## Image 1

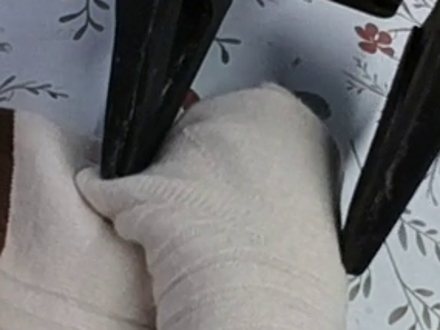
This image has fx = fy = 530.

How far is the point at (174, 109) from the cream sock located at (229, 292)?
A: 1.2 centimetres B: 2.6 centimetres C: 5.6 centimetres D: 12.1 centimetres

C

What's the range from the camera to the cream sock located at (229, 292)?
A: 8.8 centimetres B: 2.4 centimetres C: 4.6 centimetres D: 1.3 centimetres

A

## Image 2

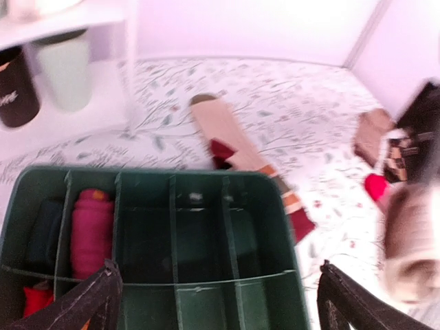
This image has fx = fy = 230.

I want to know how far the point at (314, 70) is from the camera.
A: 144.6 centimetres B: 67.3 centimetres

B

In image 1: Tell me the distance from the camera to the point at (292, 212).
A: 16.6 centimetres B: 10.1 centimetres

B

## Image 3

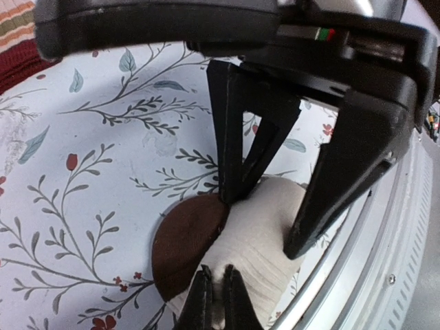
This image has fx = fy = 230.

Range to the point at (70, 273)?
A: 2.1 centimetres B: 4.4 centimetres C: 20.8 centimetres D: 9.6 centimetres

D

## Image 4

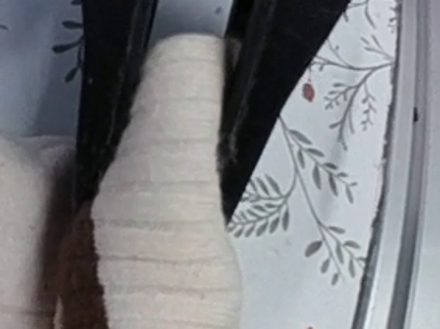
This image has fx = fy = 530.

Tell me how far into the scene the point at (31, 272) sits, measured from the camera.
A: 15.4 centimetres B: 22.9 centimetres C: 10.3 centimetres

C

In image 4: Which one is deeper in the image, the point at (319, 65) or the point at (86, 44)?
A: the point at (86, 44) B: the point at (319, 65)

B

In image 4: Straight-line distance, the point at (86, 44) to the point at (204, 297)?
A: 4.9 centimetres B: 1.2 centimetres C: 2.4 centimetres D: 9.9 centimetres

A

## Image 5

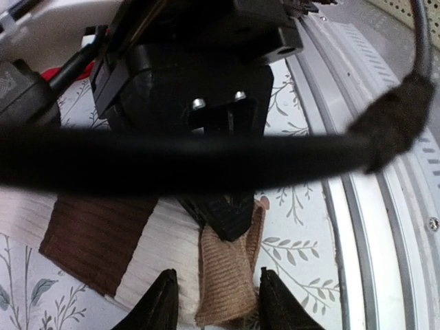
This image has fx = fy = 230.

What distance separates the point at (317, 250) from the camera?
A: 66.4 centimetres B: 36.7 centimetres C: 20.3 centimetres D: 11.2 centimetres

D

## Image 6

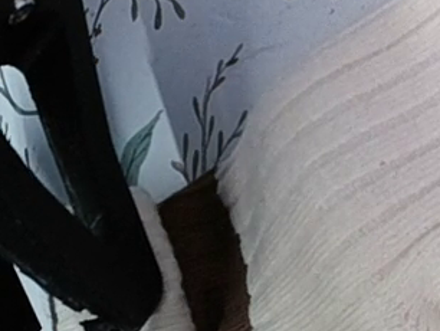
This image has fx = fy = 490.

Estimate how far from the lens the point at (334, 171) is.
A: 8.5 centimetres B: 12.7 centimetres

A

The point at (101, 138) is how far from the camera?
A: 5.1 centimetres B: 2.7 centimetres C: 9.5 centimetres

C

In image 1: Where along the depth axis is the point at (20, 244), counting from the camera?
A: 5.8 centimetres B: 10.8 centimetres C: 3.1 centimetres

B

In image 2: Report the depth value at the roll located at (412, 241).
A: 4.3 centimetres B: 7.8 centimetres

B

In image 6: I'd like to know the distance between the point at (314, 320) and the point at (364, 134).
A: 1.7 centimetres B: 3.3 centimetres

B

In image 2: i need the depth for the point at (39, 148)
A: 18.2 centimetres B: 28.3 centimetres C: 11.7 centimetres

B

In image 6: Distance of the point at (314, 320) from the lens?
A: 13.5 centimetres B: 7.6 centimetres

B

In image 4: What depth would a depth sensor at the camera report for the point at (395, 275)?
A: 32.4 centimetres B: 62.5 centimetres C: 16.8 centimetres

C

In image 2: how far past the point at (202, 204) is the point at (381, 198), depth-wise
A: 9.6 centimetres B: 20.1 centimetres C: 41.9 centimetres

A

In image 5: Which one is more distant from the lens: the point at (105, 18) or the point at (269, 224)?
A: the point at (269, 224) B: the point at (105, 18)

A

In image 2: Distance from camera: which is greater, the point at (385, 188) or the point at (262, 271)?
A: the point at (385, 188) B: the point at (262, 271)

A

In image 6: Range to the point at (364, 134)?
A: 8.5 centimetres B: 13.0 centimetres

A

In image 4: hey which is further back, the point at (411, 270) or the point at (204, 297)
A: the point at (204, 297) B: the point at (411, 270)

B

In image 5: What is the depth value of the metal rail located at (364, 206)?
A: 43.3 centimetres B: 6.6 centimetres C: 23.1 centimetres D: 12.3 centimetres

D

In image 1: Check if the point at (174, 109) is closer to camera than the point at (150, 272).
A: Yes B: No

B

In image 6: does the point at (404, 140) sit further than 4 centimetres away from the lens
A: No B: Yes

B

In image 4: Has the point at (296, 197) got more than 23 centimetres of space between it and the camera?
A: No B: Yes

A

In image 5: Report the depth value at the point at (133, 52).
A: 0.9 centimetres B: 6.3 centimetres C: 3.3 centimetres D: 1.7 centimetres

B

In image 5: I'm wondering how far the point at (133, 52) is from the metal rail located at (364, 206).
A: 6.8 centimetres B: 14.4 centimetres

B

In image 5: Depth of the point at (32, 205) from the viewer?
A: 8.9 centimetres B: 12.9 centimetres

B

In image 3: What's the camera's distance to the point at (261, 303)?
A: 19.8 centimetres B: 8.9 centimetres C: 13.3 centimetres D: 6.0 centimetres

B

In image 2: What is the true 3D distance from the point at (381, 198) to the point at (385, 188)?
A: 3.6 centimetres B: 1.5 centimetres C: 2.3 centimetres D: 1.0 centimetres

A

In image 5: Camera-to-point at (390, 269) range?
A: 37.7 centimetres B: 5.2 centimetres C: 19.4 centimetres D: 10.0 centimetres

D

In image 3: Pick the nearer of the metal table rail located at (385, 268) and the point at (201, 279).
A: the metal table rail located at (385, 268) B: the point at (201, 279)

B

